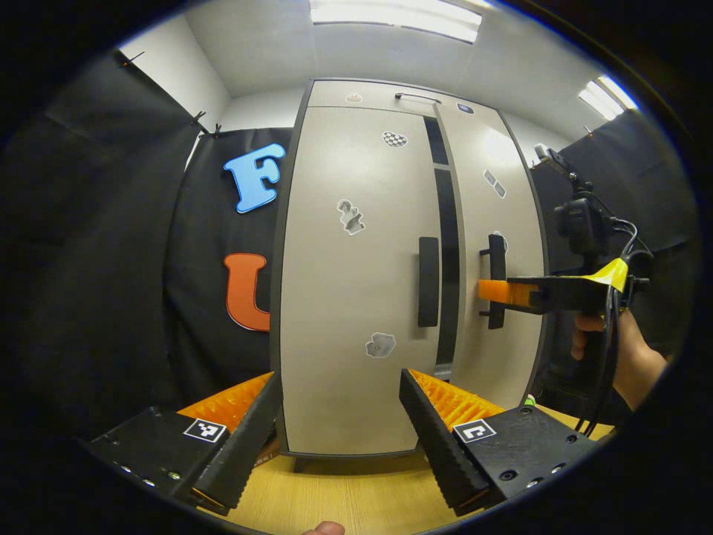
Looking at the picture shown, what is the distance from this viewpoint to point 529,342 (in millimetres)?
344

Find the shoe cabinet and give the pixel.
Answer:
[350, 297]

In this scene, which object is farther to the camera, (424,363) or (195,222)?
(195,222)

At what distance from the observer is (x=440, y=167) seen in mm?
374

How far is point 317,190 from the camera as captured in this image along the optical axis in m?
0.344

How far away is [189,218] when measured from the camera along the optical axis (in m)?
0.651

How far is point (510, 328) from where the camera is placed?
1.116ft

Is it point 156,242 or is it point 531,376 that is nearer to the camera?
point 531,376

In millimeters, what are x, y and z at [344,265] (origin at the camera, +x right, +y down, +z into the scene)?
(-17, -3, 337)

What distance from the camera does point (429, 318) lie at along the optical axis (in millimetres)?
311

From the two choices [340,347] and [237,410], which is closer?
[237,410]

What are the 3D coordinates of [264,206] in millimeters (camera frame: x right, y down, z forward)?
(-317, -238, 751)

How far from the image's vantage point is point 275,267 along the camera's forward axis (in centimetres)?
32.0

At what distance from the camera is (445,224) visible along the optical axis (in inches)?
14.16

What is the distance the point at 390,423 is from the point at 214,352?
60.6cm

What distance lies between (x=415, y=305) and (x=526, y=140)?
194.7 centimetres

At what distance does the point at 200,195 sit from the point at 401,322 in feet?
2.636

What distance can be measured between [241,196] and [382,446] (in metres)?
0.907
